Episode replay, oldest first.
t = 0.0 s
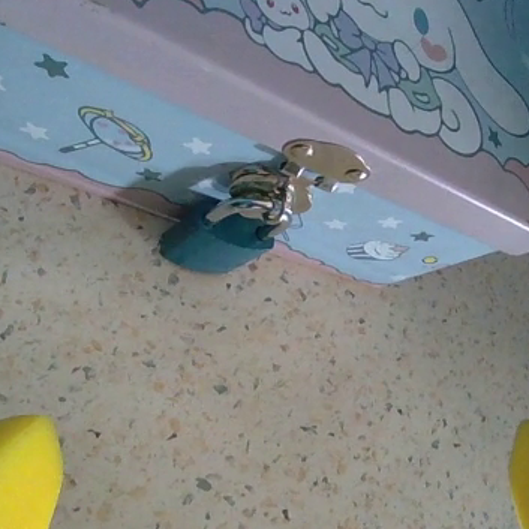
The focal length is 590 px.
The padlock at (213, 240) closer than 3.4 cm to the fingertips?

no

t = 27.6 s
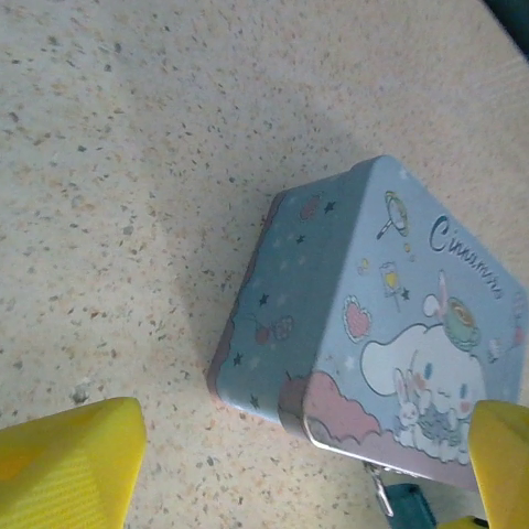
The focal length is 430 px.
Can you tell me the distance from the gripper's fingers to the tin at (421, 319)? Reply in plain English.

Measured at the fingertips, my distance to the tin at (421, 319) is 12.5 cm.

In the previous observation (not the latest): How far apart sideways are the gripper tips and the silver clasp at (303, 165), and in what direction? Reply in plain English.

The left/right gap between the gripper fingers and the silver clasp at (303, 165) measures 0.4 cm to the right.

